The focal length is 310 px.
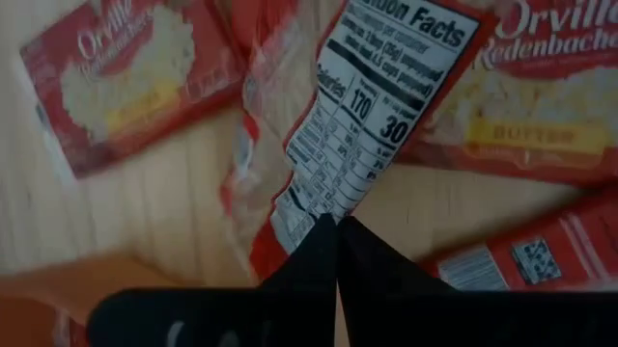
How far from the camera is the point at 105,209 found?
230 mm

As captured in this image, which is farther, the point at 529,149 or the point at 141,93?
the point at 141,93

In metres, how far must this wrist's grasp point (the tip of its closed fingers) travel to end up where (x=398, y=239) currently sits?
0.08

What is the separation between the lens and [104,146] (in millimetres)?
223

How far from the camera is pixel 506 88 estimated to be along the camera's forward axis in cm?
15.4

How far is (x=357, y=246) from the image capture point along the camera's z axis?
3.09 inches

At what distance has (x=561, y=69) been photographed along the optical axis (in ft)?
0.48

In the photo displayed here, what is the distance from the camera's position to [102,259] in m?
0.22

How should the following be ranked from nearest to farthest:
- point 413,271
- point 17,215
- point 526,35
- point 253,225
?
point 413,271 → point 526,35 → point 253,225 → point 17,215

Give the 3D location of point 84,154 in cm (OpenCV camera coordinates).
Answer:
(-16.8, -1.6, 22.9)

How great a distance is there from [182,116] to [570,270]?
0.765ft

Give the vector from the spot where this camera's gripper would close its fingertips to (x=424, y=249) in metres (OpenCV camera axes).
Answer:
(0.055, 0.022, 0.069)

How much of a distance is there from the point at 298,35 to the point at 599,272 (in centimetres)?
19.5

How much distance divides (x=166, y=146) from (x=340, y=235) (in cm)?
17.2

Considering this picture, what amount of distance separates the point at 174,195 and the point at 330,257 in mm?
175

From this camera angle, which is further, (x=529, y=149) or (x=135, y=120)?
(x=135, y=120)

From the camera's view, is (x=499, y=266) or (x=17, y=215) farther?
(x=17, y=215)

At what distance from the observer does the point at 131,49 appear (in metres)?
0.21

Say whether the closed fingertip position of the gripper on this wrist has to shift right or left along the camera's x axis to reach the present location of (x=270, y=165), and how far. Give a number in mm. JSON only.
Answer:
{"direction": "left", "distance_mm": 34}

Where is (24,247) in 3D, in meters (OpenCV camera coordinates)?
(-0.238, 0.059, 0.257)

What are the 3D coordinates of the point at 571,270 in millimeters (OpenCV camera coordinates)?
(129, 47, 154)

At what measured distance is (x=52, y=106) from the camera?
0.24 metres

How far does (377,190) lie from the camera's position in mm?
181

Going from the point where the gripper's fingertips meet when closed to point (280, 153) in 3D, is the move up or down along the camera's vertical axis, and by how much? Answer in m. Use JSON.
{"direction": "up", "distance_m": 0.033}

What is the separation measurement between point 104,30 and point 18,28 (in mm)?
88

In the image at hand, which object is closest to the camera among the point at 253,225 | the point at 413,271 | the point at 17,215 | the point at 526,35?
the point at 413,271

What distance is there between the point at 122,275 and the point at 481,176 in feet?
0.75
